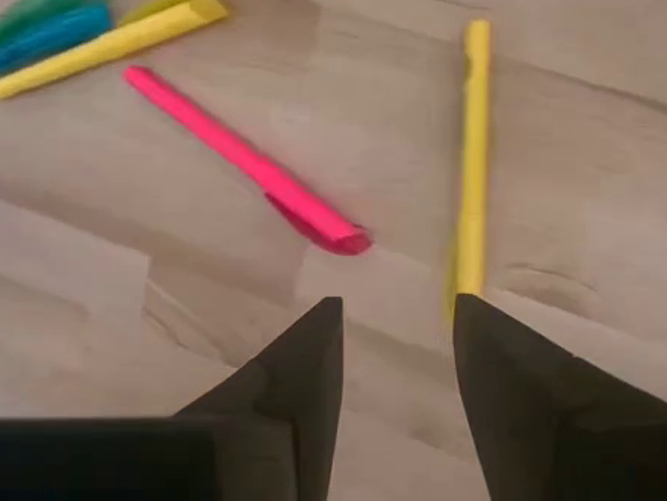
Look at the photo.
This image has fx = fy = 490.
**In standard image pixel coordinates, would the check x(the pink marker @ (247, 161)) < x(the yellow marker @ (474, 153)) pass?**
Yes.

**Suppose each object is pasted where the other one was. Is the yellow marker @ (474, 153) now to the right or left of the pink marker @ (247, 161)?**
Left.

